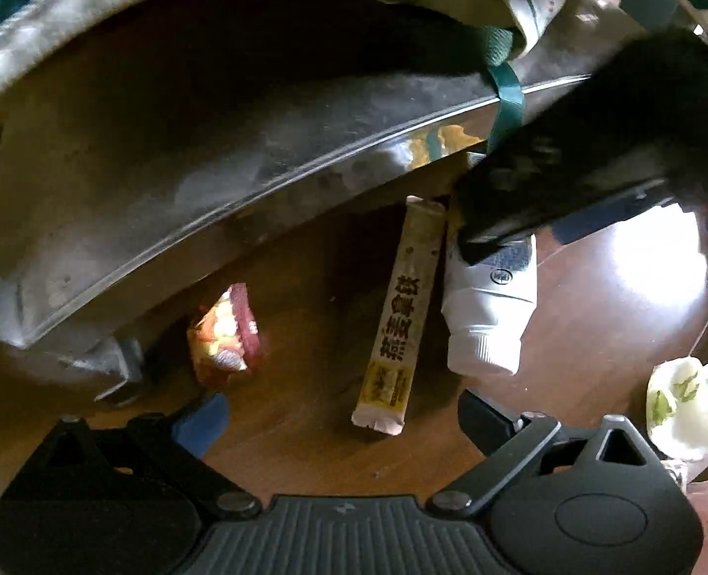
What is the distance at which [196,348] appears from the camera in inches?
6.85

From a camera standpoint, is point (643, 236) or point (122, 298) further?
point (643, 236)

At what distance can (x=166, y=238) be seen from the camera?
0.377 feet

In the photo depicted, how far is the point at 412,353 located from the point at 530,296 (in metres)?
0.07

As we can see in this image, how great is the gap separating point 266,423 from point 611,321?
22.6 centimetres

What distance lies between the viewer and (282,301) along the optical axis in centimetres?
20.1

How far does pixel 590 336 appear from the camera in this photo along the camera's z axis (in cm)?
19.9

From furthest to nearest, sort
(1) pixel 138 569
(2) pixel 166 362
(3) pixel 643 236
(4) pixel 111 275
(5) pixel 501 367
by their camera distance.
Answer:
(3) pixel 643 236
(2) pixel 166 362
(5) pixel 501 367
(4) pixel 111 275
(1) pixel 138 569

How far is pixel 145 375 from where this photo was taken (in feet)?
0.60

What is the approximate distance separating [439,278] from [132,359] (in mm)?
175

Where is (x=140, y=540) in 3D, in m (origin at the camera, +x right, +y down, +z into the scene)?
(-0.035, 0.041, 0.042)

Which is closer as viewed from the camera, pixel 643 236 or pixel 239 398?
pixel 239 398

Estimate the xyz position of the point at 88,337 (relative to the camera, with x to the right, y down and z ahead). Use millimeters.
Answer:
(-109, 19, 123)

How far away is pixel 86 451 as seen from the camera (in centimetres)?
6.4

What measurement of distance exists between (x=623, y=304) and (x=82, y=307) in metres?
0.30

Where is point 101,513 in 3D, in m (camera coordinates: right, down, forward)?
(-0.046, 0.040, 0.046)

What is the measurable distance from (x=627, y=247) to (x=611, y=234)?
0.057ft

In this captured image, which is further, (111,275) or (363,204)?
(363,204)

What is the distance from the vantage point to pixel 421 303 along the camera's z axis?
193 millimetres

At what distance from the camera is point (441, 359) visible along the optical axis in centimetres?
19.7

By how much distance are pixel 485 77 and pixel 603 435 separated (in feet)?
0.49

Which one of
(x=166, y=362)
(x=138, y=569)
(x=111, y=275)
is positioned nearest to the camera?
(x=138, y=569)

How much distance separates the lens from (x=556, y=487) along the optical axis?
0.191 ft
